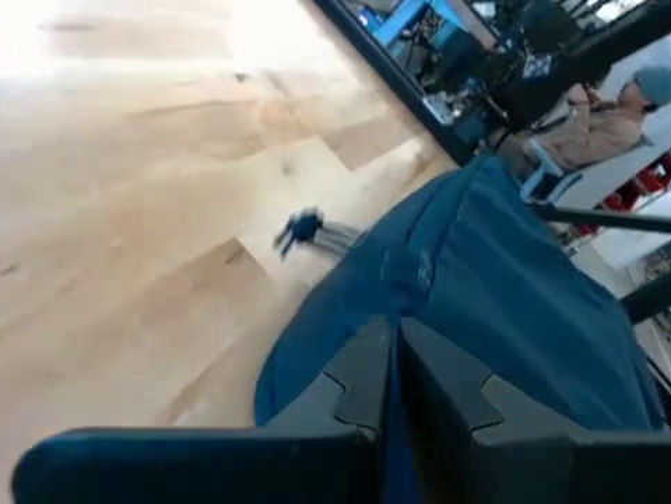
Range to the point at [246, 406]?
Seen from the camera, the point at [246, 406] lies at a depth of 7.8 in.
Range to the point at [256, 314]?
Seen from the camera, the point at [256, 314] lies at a depth of 9.2 in.
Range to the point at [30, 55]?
Seen from the camera, the point at [30, 55] lies at a depth of 9.3 in.
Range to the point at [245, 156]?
Seen from the camera, the point at [245, 156] lies at a depth of 12.4 in.
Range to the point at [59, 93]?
Seen from the camera, the point at [59, 93] lies at a depth of 9.2 in.
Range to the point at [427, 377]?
Seen from the camera, the point at [427, 377] lies at a depth of 3.0 in.
